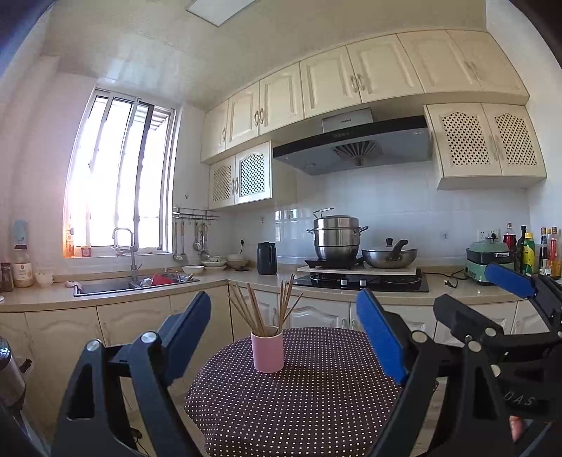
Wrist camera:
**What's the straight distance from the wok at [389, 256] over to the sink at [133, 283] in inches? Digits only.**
59.8

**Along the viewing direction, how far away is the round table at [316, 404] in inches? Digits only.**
13.4

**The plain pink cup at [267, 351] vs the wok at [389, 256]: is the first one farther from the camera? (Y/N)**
N

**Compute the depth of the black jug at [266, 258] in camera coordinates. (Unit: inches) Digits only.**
59.5

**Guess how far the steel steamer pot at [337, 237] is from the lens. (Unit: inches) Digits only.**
45.7

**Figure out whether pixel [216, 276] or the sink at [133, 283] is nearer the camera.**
sink at [133, 283]

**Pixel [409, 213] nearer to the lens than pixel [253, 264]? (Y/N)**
Y

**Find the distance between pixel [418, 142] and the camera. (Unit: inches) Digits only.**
35.2

